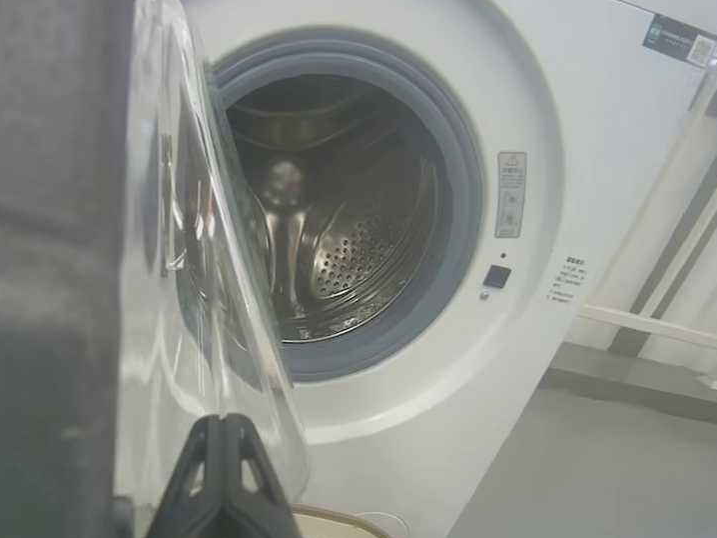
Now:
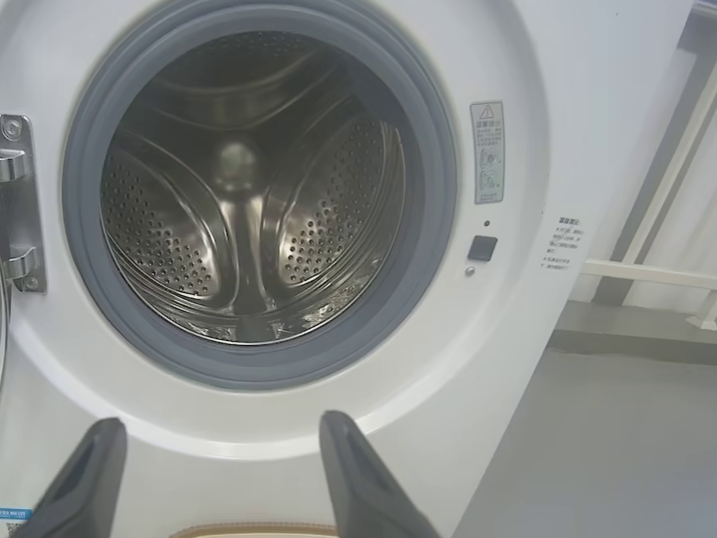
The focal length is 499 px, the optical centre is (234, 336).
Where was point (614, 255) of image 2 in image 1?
[633, 307]
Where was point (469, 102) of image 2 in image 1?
[498, 150]
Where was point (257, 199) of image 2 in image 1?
[300, 214]
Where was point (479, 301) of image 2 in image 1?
[489, 324]
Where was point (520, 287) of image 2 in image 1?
[527, 315]
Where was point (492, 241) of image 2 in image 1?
[506, 271]
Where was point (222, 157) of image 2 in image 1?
[273, 173]
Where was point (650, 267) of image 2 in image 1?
[666, 322]
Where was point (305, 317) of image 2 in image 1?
[330, 327]
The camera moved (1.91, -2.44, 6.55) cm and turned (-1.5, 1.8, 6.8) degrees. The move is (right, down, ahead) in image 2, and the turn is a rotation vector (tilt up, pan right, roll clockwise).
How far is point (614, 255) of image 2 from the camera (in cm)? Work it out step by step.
In image 1: (633, 307)
Lens distortion: too large to triangulate
Depth ≈ 132.6 cm
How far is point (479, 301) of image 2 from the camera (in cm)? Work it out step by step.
In image 1: (489, 324)
Lens distortion: small
Corrected for the turn = (489, 324) rotated by (1.5, -1.8, -6.8) degrees = (466, 282)
Parallax in y = 282 − 301 = -19 px
Pixels from centre = 282 − 336 = -54 px
Depth = (focal length × move down − pixels from centre × move ahead) ÷ parallax = (499 × (-2.44) − (-54) × 6.55) ÷ (-19) = (-1217.56 − (-353.7)) ÷ (-19) = -863.86 ÷ (-19) = 45.5 cm
